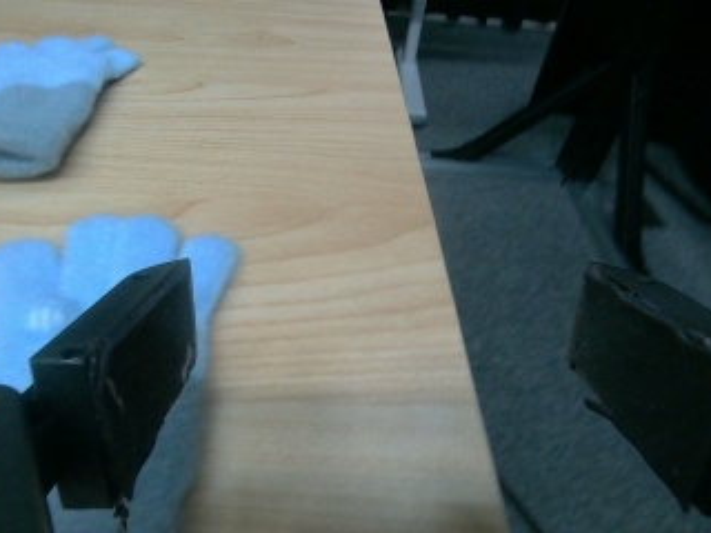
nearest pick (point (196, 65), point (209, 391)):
Point (209, 391)
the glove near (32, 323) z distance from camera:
12.8 cm
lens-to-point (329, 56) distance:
28.9 cm
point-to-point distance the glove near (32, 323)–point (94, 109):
13.5 cm
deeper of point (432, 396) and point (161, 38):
Point (161, 38)
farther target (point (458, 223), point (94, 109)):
Point (458, 223)
